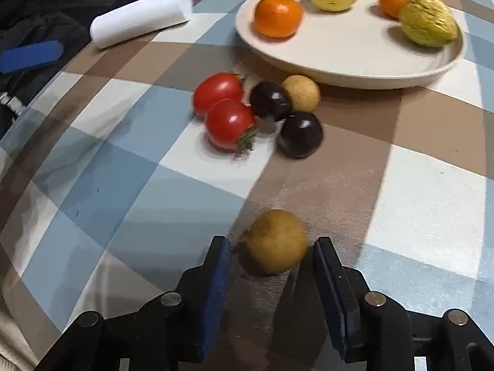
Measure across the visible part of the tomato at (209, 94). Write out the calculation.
True size ~ 3.4 cm
Endpoints: (192, 101), (241, 82)
Size in the image = sqrt((241 - 192)**2 + (101 - 82)**2) = 53 px
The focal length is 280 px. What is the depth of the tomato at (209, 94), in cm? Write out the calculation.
Depth = focal length * true size / size in the image = 280 * 3.4 / 53 = 18.0 cm
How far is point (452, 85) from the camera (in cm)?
18.0
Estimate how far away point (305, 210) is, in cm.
14.5
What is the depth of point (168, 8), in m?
0.254
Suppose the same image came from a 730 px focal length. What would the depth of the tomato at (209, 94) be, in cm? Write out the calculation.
Depth = focal length * true size / size in the image = 730 * 3.4 / 53 = 46.8 cm
